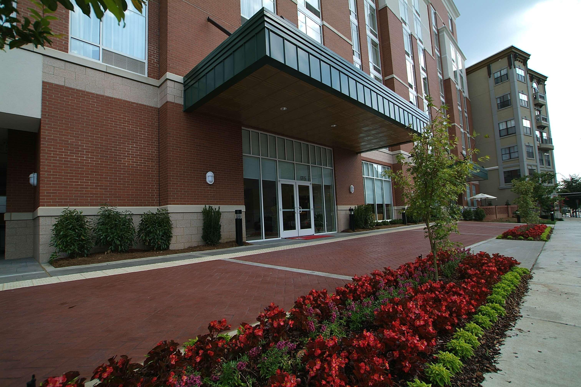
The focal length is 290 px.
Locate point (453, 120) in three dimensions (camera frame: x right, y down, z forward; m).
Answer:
(18.81, -8.46, 33.75)

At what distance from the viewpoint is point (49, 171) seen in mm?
7812

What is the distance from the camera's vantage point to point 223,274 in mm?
5781

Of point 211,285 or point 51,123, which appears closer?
point 211,285

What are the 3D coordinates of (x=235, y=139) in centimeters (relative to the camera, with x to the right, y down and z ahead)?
(-216, -214, 1150)

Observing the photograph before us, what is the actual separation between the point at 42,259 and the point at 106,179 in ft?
8.50

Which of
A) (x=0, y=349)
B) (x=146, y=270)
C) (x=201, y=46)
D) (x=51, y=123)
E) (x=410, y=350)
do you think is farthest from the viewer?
(x=201, y=46)

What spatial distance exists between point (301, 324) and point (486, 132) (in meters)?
50.4

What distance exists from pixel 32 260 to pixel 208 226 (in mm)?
4987

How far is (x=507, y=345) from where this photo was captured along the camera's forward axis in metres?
2.76

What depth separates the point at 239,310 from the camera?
3693 millimetres

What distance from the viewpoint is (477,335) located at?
2859 mm

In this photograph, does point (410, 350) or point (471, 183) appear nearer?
point (410, 350)

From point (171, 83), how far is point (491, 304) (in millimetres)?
10337

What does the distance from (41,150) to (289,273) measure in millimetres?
7337

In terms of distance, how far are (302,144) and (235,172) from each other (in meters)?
4.96

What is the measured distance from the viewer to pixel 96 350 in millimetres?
2705

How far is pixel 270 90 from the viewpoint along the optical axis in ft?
30.1

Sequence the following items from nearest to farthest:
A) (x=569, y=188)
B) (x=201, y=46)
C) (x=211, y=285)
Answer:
1. (x=211, y=285)
2. (x=201, y=46)
3. (x=569, y=188)

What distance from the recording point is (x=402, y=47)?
24.5m

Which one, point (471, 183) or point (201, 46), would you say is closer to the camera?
point (201, 46)

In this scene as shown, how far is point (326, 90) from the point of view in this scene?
941cm

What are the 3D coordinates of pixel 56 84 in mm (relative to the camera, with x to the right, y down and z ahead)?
(-6489, -3035, 8133)
